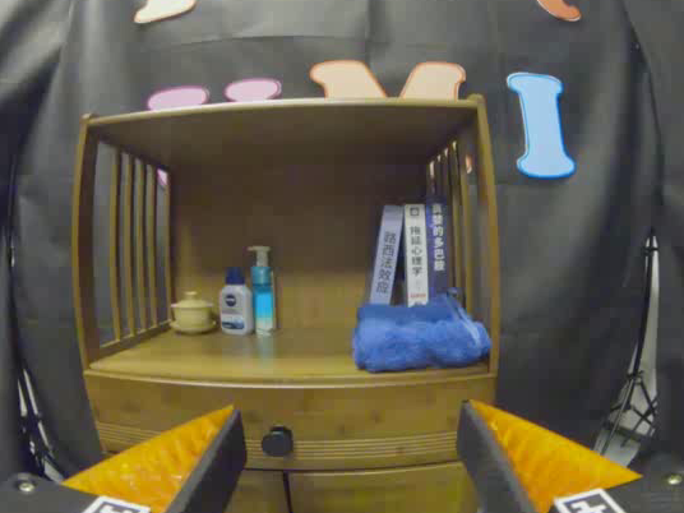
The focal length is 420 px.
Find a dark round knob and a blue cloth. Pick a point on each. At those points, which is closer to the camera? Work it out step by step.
Dark round knob: at (278, 438), depth ≈ 49.7 cm
Blue cloth: at (410, 336), depth ≈ 55.1 cm
Comparison: 49.7 < 55.1
Closer: dark round knob
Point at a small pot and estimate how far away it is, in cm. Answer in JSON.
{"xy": [194, 314], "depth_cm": 79.3}
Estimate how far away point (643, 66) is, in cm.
101.2
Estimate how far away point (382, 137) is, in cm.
72.1
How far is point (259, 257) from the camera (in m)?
0.86
